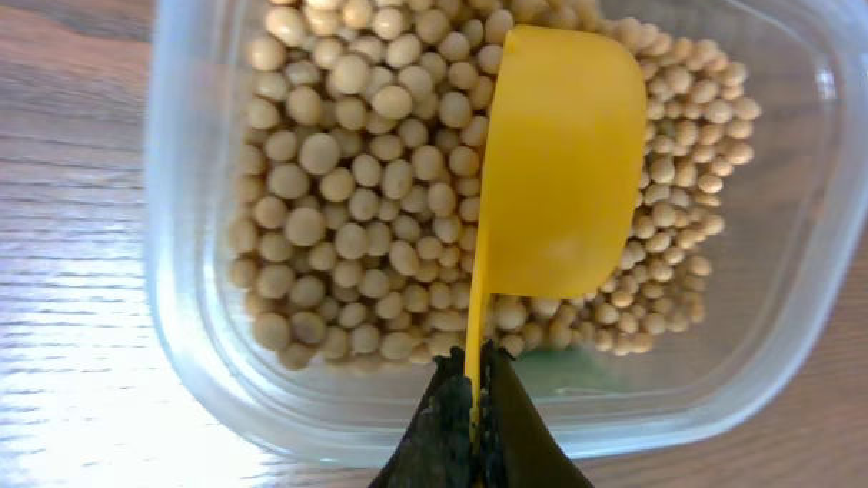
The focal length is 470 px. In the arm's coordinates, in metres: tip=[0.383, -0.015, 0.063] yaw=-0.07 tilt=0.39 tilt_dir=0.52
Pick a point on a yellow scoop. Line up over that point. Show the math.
Yellow scoop: pixel (566, 118)
Spot straight below the gripper: (385, 285)
Error right in the image ~ 0.026 m
Error up in the image ~ 0.057 m
Image right, in the arm's axes = (cos(yaw), sin(yaw)) = (cos(-0.07), sin(-0.07)) = (0.998, -0.070)
Image up, in the arm's axes = (-sin(yaw), cos(yaw)) = (0.070, 0.998)
Move = error right * image right + error up * image up = 0.026 * (0.998, -0.070) + 0.057 * (0.070, 0.998) = (0.030, 0.055) m
New position = tip + move = (0.383, -0.015) + (0.030, 0.055) = (0.413, 0.040) m
Distance to move = sqrt(0.030**2 + 0.055**2) = 0.063 m
Lined up before the move (within 0.02 m)? 0.063 >= 0.02, so no
